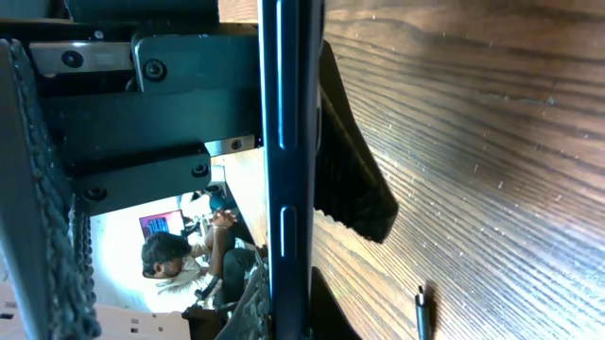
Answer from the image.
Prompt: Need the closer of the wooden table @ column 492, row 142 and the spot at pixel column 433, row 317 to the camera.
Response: The wooden table @ column 492, row 142

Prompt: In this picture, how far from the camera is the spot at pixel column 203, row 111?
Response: 12.4 cm

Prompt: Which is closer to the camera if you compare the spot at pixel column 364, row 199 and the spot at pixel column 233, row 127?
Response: The spot at pixel column 364, row 199

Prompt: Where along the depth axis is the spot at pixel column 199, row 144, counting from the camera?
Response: 13.0 cm

